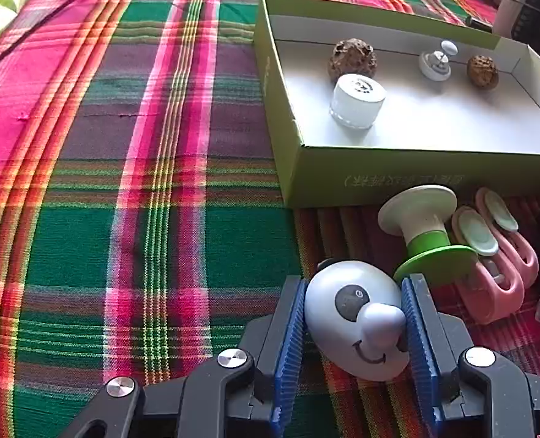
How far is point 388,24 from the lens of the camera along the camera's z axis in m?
0.233

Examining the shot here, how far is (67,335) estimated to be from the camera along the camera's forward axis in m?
0.117

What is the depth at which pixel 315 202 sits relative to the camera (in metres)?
0.153

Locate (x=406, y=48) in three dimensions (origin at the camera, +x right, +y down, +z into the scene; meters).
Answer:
(0.099, -0.129, 0.249)

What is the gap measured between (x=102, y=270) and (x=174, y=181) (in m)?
0.050

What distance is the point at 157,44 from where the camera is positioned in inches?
8.74

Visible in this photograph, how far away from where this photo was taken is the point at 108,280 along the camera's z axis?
0.132 metres

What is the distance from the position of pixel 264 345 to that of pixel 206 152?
10.8 cm

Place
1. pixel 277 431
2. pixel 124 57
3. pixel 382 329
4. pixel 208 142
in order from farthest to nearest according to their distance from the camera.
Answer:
pixel 124 57 > pixel 208 142 > pixel 382 329 > pixel 277 431

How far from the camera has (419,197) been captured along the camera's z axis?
0.436ft

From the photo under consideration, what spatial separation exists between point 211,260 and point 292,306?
1.88 inches

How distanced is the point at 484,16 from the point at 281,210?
439 millimetres

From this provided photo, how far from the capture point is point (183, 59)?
8.51 inches

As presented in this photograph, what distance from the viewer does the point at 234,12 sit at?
25.7 cm

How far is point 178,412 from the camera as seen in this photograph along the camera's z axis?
0.072m

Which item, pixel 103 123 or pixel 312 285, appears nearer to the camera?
pixel 312 285

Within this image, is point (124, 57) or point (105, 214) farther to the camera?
point (124, 57)

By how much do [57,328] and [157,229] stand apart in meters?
0.057

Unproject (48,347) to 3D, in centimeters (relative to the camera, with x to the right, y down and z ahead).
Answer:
(-8.2, 4.6, 11.3)

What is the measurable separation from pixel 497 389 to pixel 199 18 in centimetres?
27.6

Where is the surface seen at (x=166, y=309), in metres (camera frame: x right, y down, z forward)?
(-0.038, 0.032, 0.129)

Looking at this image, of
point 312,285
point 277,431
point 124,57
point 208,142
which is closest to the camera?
point 277,431

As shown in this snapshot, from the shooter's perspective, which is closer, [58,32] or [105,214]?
[105,214]
